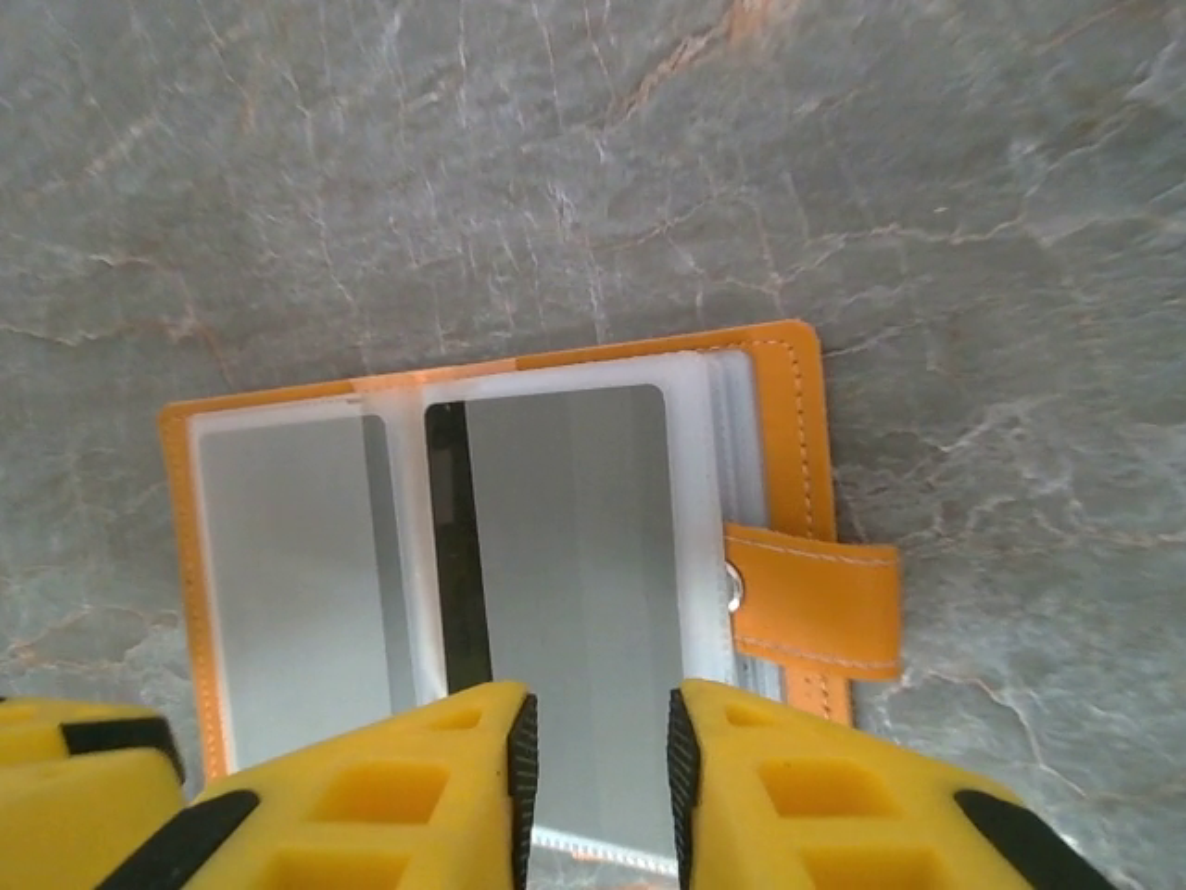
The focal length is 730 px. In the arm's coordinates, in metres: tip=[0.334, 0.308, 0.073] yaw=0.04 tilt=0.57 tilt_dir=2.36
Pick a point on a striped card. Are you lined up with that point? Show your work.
Striped card: at (566, 557)
Spot straight below the gripper: (687, 629)
Error right in the picture ≈ -0.024 m
Error up in the picture ≈ 0.011 m
Picture right, in the arm's axes = (cos(yaw), sin(yaw)) = (cos(0.04), sin(0.04)) = (0.999, 0.040)
Picture up, in the arm's axes = (-sin(yaw), cos(yaw)) = (-0.040, 0.999)
Move = error right · picture right + error up · picture up = -0.024 · (0.999, 0.040) + 0.011 · (-0.040, 0.999) = (-0.024, 0.010) m
Target = tip + move = (0.334, 0.308) + (-0.024, 0.010) = (0.310, 0.318) m
Distance to move = √((-0.024)² + 0.010²) = 0.026 m
Lined up (within 0.02 m)? 0.026 ≥ 0.02, so no
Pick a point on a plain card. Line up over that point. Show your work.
Plain card: at (297, 575)
Spot straight below the gripper: (687, 629)
Error right in the picture ≈ -0.093 m
Error up in the picture ≈ 0.000 m
Picture right, in the arm's axes = (cos(yaw), sin(yaw)) = (cos(0.04), sin(0.04)) = (0.999, 0.040)
Picture up, in the arm's axes = (-sin(yaw), cos(yaw)) = (-0.040, 0.999)
Move = error right · picture right + error up · picture up = -0.093 · (0.999, 0.040) + 0.000 · (-0.040, 0.999) = (-0.093, -0.004) m
Target = tip + move = (0.334, 0.308) + (-0.093, -0.004) = (0.241, 0.304) m
Distance to move = √((-0.093)² + (-0.004)²) = 0.093 m
Lined up before moving (within 0.02 m)? 0.093 ≥ 0.02, so no
